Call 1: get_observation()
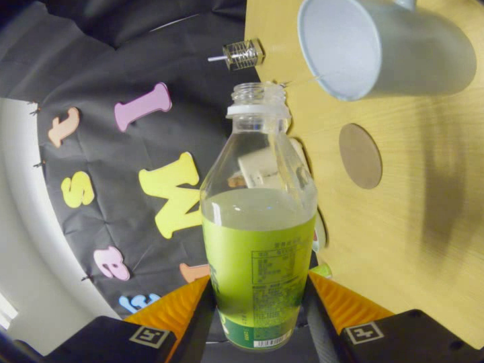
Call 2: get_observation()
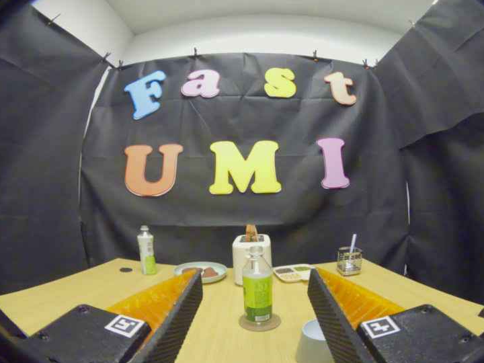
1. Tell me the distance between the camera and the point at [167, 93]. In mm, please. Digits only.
1056
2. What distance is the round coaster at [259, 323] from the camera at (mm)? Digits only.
356
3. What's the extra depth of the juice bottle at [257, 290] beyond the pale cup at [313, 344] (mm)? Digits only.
172
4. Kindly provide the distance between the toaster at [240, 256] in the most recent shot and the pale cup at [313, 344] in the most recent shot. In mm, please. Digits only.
444
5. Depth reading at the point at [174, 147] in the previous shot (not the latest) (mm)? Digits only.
797
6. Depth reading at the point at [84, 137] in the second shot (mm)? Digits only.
900
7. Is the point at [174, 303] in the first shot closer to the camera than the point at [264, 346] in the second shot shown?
yes
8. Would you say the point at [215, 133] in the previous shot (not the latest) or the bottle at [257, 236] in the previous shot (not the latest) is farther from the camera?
point at [215, 133] in the previous shot (not the latest)
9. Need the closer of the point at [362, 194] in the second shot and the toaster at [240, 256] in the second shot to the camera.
toaster at [240, 256] in the second shot
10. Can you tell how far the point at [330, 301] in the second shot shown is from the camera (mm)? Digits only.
91
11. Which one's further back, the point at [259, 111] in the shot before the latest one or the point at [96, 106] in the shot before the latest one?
point at [96, 106] in the shot before the latest one
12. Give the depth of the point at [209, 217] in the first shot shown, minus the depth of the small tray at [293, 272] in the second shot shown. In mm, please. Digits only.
-569
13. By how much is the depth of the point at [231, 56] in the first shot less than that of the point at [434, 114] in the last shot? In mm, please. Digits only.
188
